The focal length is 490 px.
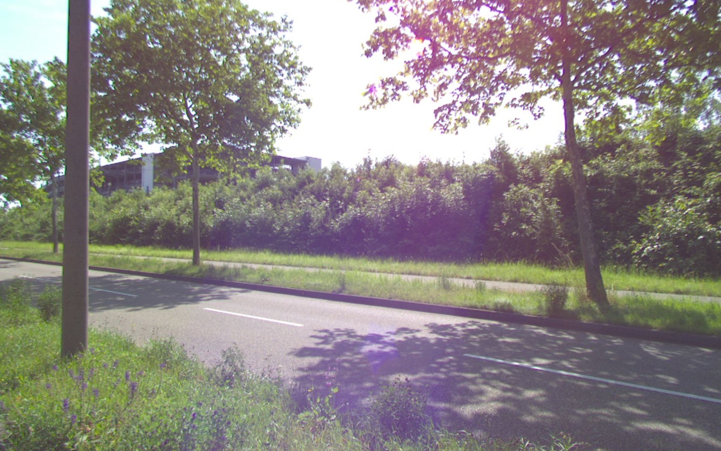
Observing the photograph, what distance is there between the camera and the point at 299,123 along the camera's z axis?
21765 millimetres

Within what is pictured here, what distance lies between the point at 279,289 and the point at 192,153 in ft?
38.9

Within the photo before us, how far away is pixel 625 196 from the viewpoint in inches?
878

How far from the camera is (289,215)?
3096 cm

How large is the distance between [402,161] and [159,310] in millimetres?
25923

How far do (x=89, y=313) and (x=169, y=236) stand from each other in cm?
3363

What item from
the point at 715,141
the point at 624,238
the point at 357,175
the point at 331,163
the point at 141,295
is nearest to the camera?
the point at 141,295

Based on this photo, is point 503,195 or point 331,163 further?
point 331,163

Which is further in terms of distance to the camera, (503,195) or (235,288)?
(503,195)

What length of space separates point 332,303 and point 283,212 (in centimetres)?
2100

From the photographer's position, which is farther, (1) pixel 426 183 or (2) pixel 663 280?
(1) pixel 426 183

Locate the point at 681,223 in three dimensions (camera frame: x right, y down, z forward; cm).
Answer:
(1117, -8, 1762)

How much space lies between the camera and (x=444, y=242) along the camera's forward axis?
2449 cm

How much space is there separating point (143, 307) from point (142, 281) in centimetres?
667

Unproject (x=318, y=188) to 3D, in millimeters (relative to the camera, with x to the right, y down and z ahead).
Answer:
(-3121, -2661, 36270)

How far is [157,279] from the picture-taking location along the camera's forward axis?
17276 millimetres

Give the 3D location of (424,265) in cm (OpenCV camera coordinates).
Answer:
(269, 166, 2117)

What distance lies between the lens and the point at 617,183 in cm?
2181

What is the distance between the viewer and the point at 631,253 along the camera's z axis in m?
19.2

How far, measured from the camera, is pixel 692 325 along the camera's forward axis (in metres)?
7.81

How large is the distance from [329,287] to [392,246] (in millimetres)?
12776

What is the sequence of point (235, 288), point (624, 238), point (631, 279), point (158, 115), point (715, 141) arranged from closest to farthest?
1. point (235, 288)
2. point (631, 279)
3. point (624, 238)
4. point (158, 115)
5. point (715, 141)

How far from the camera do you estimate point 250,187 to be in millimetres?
46273
